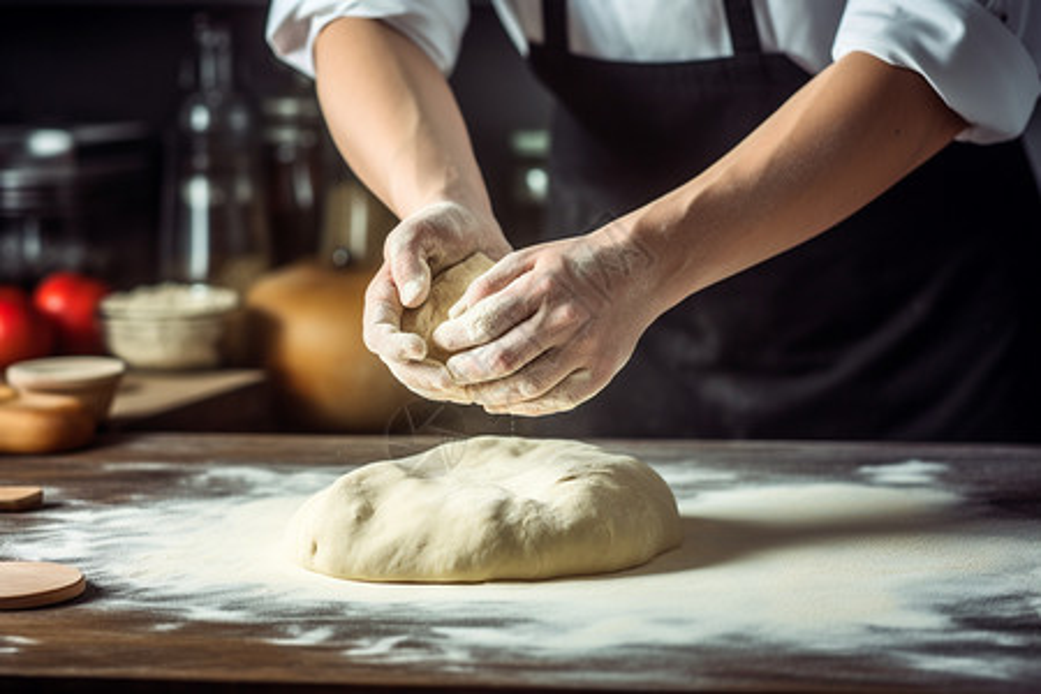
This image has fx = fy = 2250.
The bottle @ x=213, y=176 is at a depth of 242.5 cm.
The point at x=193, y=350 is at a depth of 216.6 cm.
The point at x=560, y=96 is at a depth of 195.9 cm.
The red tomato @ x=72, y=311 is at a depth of 225.8 cm.
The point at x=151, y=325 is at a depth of 214.9 cm.
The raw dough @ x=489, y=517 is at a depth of 150.8 cm.
